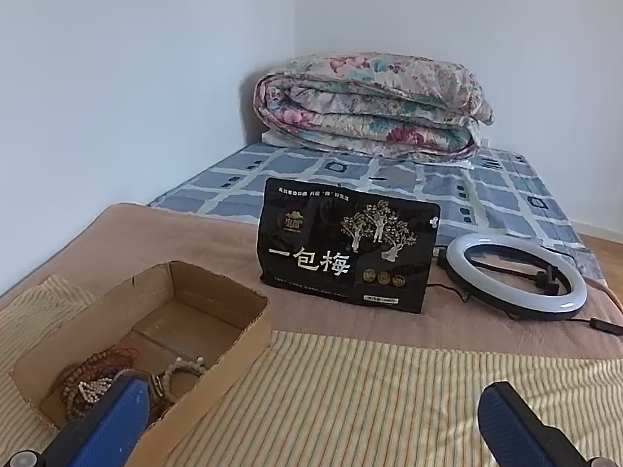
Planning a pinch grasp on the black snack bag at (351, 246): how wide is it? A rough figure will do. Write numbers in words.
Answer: six inches
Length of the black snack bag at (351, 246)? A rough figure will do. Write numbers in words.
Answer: nine inches
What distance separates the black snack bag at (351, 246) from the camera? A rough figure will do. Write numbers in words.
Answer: twenty inches
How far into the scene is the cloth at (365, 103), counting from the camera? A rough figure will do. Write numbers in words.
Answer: forty-five inches
